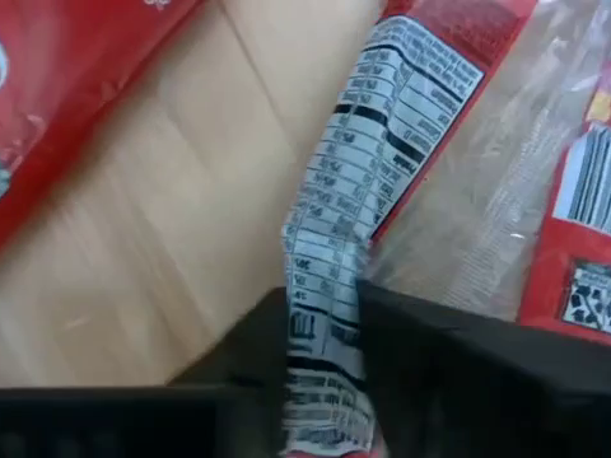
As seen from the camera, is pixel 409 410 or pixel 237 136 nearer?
pixel 409 410

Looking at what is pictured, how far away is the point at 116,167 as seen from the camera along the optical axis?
0.100 metres

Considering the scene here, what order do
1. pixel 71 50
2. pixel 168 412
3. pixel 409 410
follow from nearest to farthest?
pixel 168 412 < pixel 409 410 < pixel 71 50

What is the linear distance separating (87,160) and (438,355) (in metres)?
0.090

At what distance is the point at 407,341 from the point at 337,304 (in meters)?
0.023

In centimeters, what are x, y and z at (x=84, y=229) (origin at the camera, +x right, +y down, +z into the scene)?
(-5.5, 0.0, 9.9)

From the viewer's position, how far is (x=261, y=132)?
0.107m

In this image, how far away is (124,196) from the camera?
100 mm

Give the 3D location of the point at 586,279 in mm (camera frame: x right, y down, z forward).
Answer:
(71, 13, 109)

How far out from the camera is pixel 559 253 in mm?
110

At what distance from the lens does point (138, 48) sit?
0.305 ft

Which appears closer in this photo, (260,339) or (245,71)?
(260,339)

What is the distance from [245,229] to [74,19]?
62 millimetres

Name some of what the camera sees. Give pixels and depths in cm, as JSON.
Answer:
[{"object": "popcorn bag", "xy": [346, 266], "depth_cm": 9.2}]

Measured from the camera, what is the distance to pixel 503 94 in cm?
11.3

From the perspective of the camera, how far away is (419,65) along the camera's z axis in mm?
104

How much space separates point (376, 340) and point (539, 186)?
2.83 inches

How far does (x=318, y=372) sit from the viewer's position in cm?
8.9
